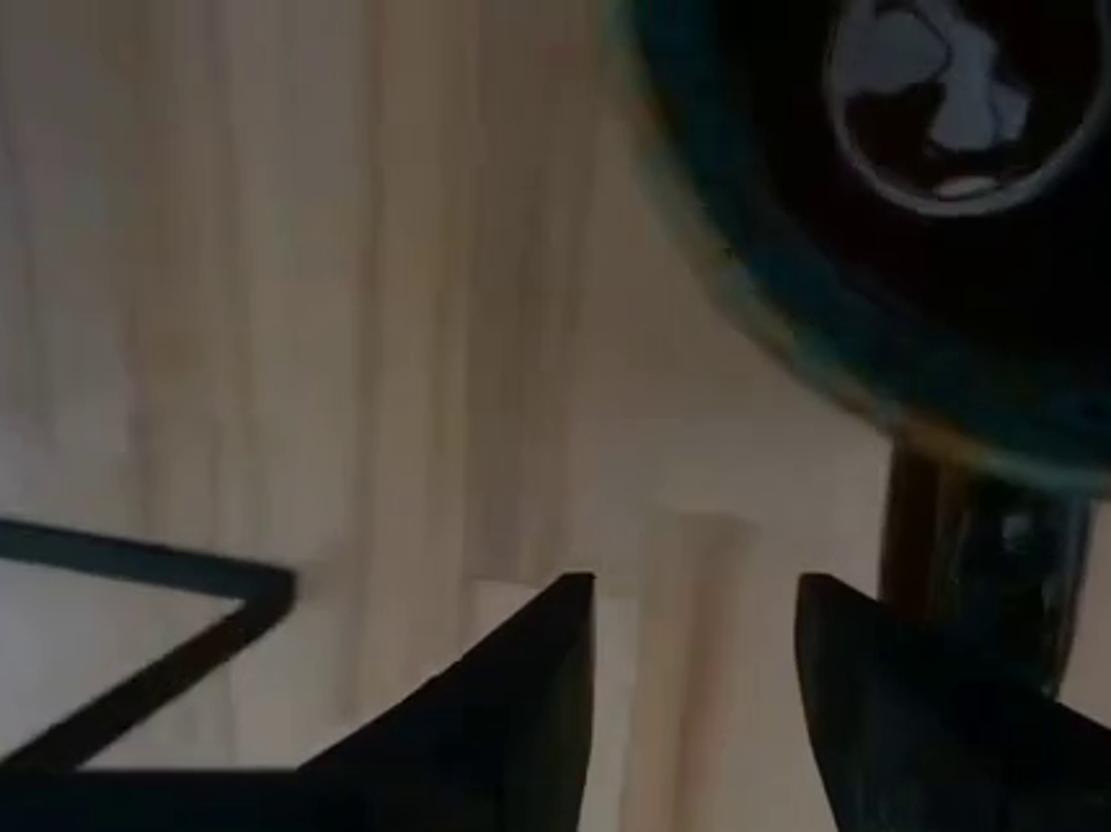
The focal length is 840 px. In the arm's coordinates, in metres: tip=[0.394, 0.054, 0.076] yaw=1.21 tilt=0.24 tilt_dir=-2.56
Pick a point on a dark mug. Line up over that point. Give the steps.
Dark mug: pixel (1003, 145)
Going straight down, the gripper lands at: (750, 484)
Gap right in the image ≈ 0.046 m
Gap up in the image ≈ 0.068 m
Image right, in the arm's axes = (cos(yaw), sin(yaw)) = (cos(1.21), sin(1.21)) = (0.353, 0.936)
Image up, in the arm's axes = (-sin(yaw), cos(yaw)) = (-0.936, 0.353)
Move = gap right × image right + gap up × image up = 0.046 × (0.353, 0.936) + 0.068 × (-0.936, 0.353) = (-0.047, 0.067) m
New position = tip + move = (0.394, 0.054) + (-0.047, 0.067) = (0.347, 0.121) m
Length of the move = √((-0.047)² + 0.067²) = 0.082 m
Lined up before the move (within 0.02 m)? 0.082 ≥ 0.02, so no
